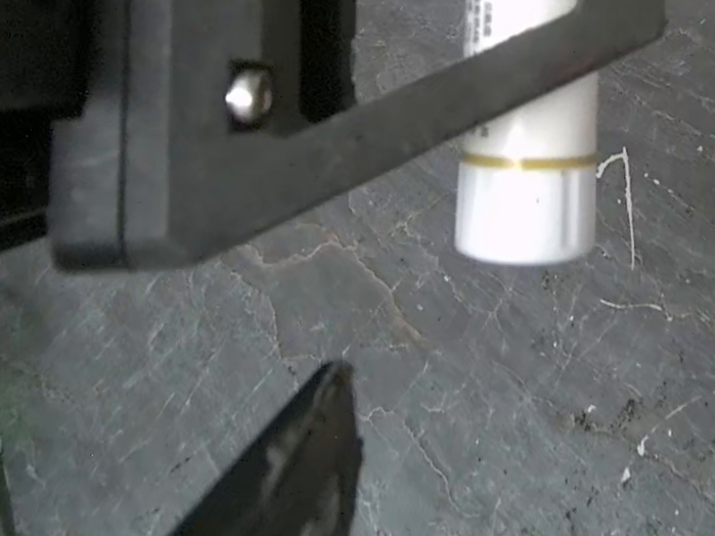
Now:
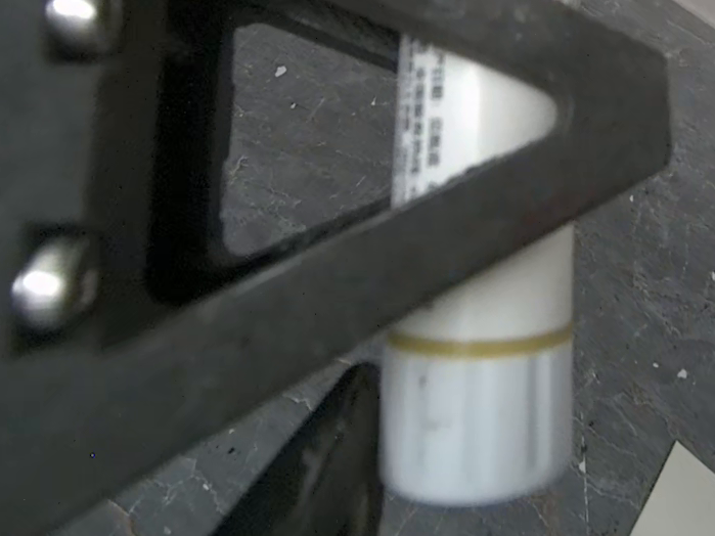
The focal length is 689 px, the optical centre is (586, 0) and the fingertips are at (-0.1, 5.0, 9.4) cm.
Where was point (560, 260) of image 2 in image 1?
[585, 103]
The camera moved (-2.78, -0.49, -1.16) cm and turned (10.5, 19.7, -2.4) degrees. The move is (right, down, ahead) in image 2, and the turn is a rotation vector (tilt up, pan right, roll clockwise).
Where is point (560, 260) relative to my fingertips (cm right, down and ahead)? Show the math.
Same point in image 1: (585, 103)
Lens distortion: small
Without the rotation = (585, 103) rotated by (-10.5, -19.7, 2.4) degrees = (323, 245)
Shift in x = 323 - 560 = -237 px
Pixels from centre = 323 - 586 = -263 px
Depth = (focal length * move right - pixels from centre * move ahead) / shift = (689 * (-2.78) - (-263) * (-1.16)) / (-237) = (-1915.42 - 305.08) / (-237) = -2220.5 / (-237) = 9.4 cm
Right of the camera ≈ -0.4 cm
Down from the camera ≈ 3.3 cm
From the fingertips = (right, down, depth) - fingertips = (-0.4, 3.3, 9.4) - (-0.1, 5.0, 9.4) = (-0.3, -1.7, 0.0) cm
If I closed now, would that point be between the fingertips? maybe
